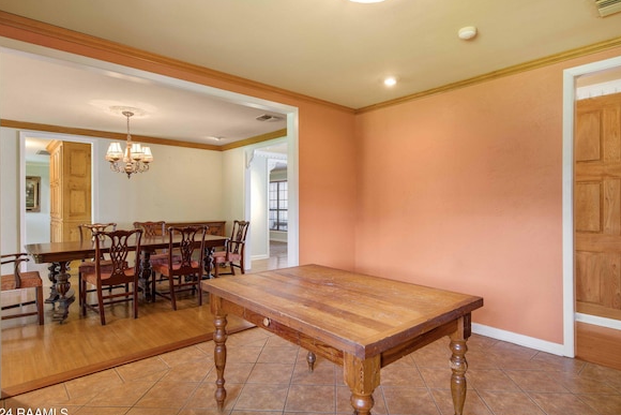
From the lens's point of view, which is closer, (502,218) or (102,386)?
(102,386)

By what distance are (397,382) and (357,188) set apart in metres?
2.34

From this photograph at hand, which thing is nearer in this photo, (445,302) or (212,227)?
(445,302)

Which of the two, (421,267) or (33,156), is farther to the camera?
(33,156)

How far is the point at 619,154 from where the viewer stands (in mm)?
3121

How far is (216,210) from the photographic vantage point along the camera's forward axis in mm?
6905

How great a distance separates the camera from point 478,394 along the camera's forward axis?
2073 mm

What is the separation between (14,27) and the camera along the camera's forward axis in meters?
2.10

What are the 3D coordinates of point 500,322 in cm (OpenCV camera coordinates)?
(169, 101, 293)

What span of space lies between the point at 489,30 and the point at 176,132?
4.82 meters

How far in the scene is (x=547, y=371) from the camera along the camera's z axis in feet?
7.68

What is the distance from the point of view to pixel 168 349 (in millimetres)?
2745

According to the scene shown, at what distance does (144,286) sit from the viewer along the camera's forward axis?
4301 mm

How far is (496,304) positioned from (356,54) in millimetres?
2462

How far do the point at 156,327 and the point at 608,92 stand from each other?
16.3 ft

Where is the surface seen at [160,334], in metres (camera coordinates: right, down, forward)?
(-1.38, 1.16, 3.09)

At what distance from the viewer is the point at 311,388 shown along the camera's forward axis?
85.6 inches

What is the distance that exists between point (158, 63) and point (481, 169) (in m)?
2.92

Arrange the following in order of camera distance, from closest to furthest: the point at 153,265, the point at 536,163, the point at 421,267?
the point at 536,163 → the point at 421,267 → the point at 153,265

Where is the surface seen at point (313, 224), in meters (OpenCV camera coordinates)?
(0.03, 0.19, 3.69)

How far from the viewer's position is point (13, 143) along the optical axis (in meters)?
4.90

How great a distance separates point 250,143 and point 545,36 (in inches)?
185

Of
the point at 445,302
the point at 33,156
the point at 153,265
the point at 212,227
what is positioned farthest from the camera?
the point at 33,156
